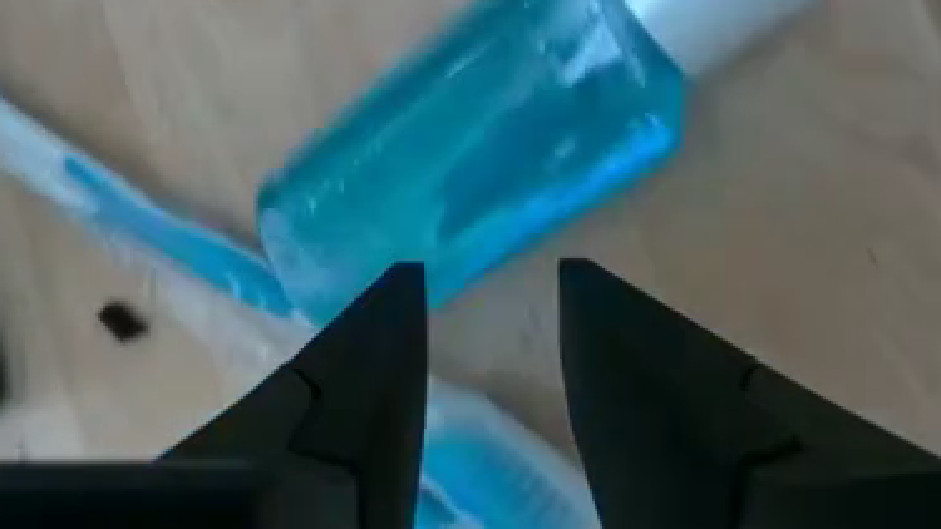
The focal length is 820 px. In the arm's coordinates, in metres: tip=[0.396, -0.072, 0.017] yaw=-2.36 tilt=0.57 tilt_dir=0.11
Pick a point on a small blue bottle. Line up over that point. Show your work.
Small blue bottle: at (523, 116)
Where the gripper would land: (526, 269)
Gap right in the picture ≈ 0.002 m
Gap up in the picture ≈ 0.023 m
Picture right, in the arm's axes = (cos(yaw), sin(yaw)) = (cos(-2.36), sin(-2.36)) = (-0.710, -0.704)
Picture up, in the arm's axes = (-sin(yaw), cos(yaw)) = (0.704, -0.710)
Move = gap right * picture right + gap up * picture up = 0.002 * (-0.710, -0.704) + 0.023 * (0.704, -0.710) = (0.015, -0.018) m
Goal = tip + move = (0.396, -0.072) + (0.015, -0.018) = (0.411, -0.090) m
Distance to move = sqrt(0.015^2 + (-0.018)^2) = 0.023 m
Lined up to begin with (within 0.02 m)? 0.023 >= 0.02, so no
